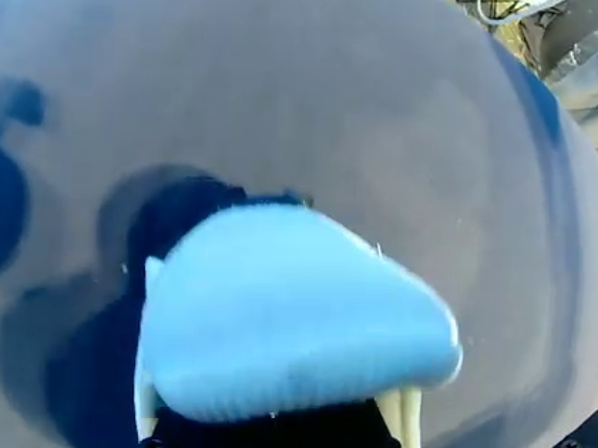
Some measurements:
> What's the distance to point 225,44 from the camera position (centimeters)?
14.8 cm or so.
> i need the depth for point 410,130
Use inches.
The depth is 7.0 in.
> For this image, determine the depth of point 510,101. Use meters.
Roughly 0.221 m.
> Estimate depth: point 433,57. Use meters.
Around 0.194 m.
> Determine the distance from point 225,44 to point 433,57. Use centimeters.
About 16.0 cm, straight-line.
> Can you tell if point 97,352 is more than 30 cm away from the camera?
No.
